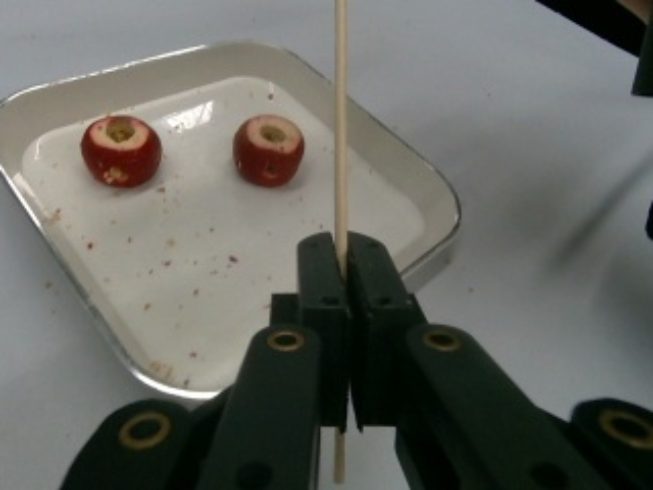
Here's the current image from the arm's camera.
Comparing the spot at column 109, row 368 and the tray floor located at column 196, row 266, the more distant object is the tray floor located at column 196, row 266.
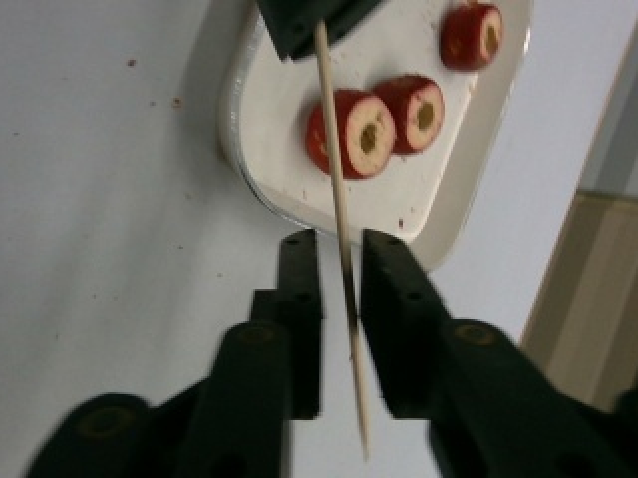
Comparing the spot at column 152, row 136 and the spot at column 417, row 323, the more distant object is the spot at column 152, row 136.
